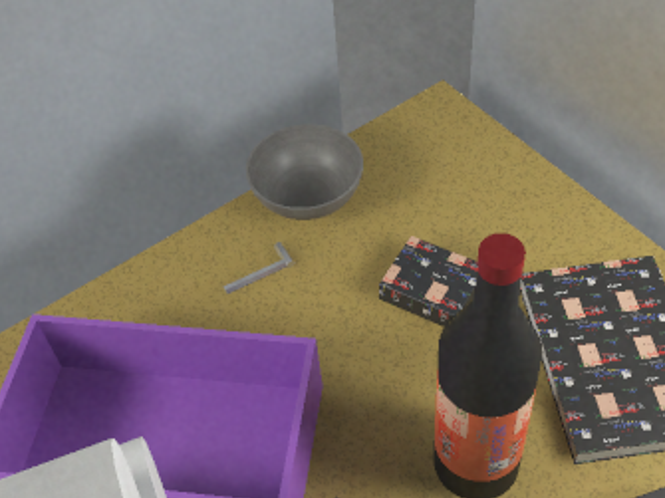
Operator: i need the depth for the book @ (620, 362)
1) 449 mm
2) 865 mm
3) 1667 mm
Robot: 2) 865 mm
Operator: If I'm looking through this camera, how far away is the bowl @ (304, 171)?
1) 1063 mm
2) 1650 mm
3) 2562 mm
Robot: 1) 1063 mm
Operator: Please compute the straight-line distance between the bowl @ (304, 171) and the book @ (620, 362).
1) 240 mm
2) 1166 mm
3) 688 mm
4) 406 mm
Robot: 4) 406 mm
